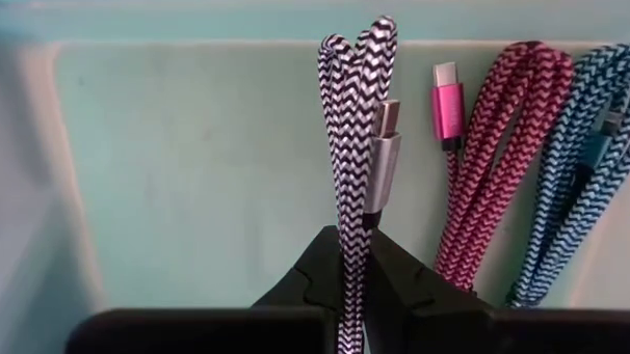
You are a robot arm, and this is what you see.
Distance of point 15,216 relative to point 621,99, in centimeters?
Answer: about 25.3 cm
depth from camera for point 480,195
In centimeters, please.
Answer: about 11.9 cm
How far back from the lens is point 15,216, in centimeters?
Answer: about 16.4 cm
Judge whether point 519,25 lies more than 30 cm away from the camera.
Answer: no
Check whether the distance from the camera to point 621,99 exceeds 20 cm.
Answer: no
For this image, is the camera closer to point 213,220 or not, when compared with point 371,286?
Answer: no
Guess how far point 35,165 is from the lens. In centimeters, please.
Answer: about 17.1 cm
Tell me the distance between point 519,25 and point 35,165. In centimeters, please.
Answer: about 22.4 cm
